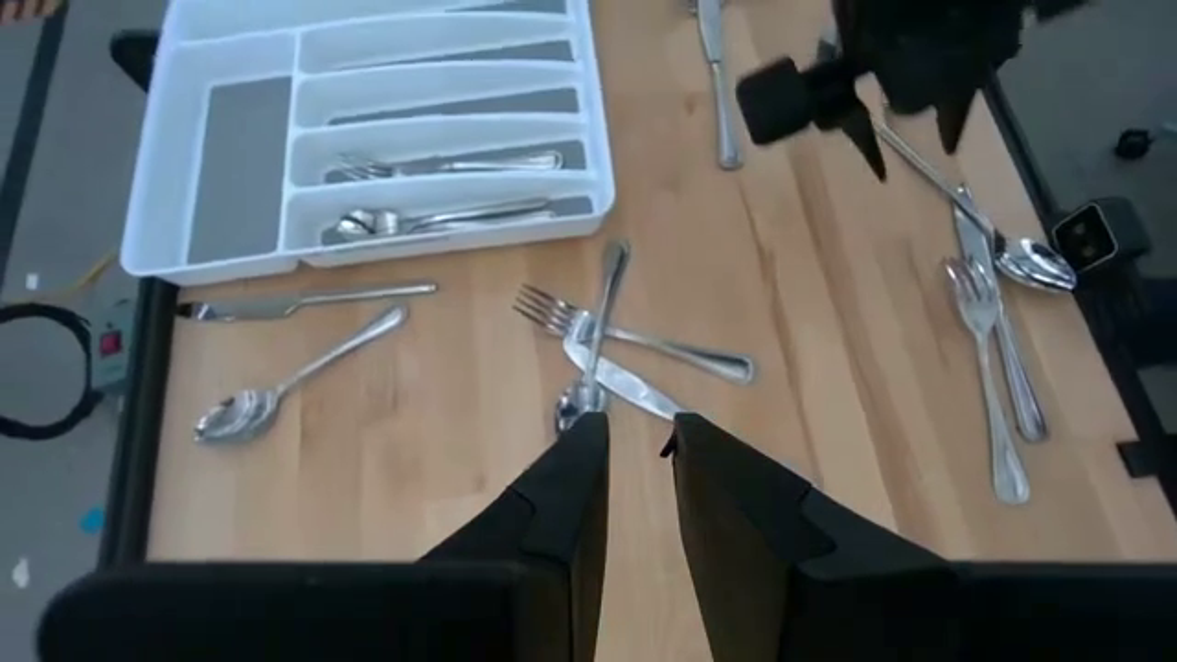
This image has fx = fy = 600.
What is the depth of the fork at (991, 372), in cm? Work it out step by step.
Physical size ≈ 18.0 cm
Edge pixels: (967, 264), (1020, 502)
Apparent size = √((1020 − 967)² + (502 − 264)²) = 244 px
Distance = focal length × physical size / apparent size = 600 × 18.0 / 244 = 44.3 cm
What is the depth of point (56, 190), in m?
1.582
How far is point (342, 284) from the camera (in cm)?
49.4
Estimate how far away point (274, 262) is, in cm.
46.3
